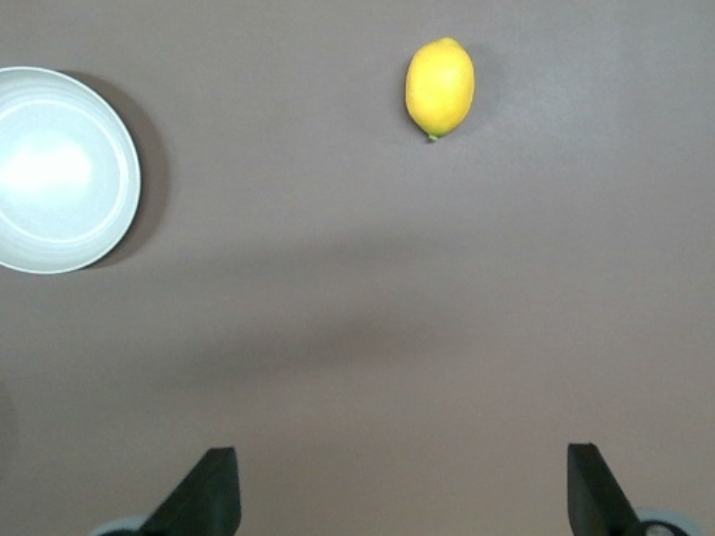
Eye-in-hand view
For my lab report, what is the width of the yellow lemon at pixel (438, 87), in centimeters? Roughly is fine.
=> 6 cm
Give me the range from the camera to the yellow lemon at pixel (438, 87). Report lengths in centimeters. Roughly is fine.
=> 50 cm
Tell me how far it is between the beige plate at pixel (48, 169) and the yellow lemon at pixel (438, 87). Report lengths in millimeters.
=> 394 mm
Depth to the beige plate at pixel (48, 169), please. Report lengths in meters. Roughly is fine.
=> 0.55 m
